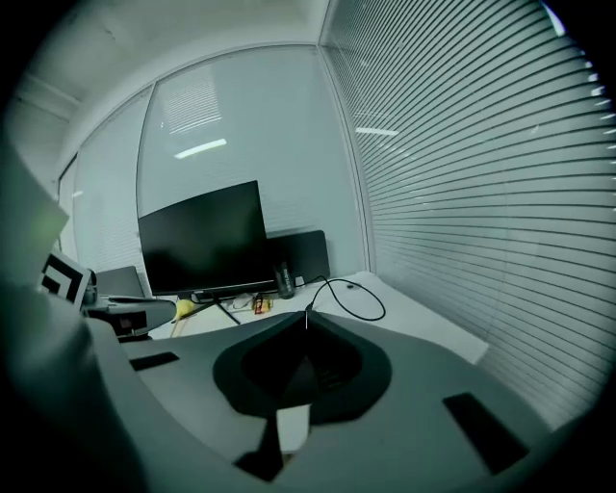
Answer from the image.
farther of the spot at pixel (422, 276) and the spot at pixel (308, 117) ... spot at pixel (308, 117)
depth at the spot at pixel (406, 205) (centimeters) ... 42.6
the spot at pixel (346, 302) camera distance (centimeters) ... 44.2
